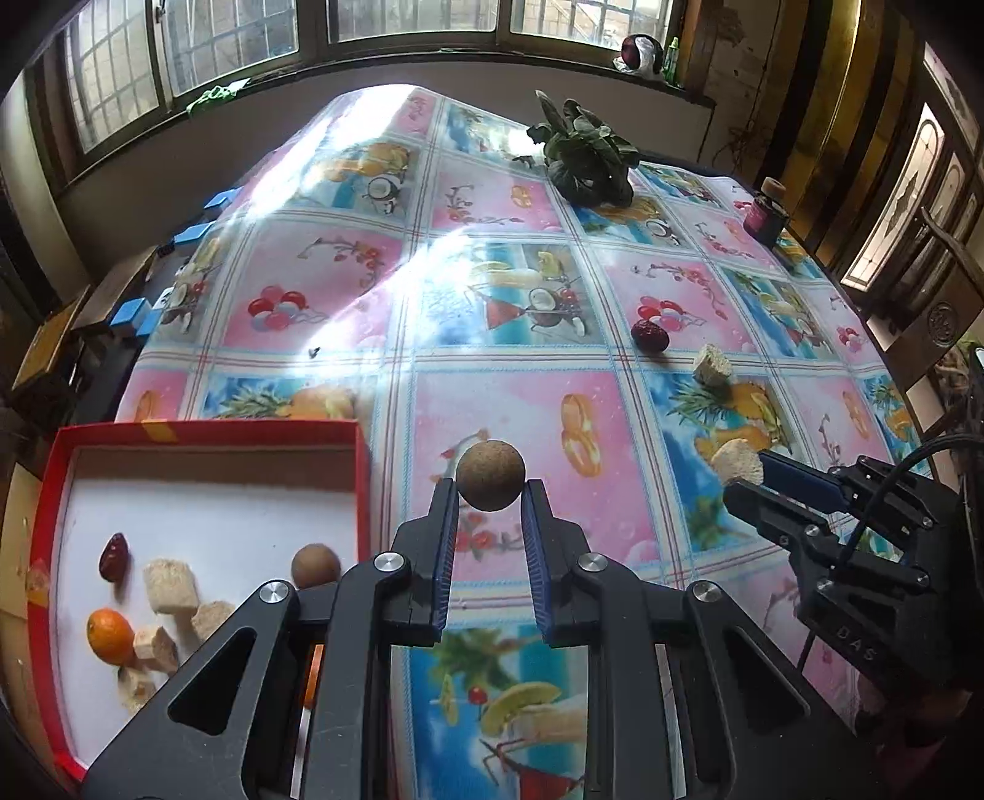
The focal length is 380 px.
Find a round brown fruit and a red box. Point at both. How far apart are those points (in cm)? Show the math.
Round brown fruit: pixel (492, 475), depth ~ 11.4 cm
Red box: pixel (362, 492), depth ~ 16.7 cm
Difference across the image ~ 6.3 cm
Depth difference = 16.7 - 11.4 = 5.3 cm
Straight-line distance = sqrt(difference across the image**2 + depth difference**2) = sqrt(6.3**2 + 5.3**2) = 8.2 cm
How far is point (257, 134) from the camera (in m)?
0.839
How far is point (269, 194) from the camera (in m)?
0.275
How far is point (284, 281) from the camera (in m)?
0.253
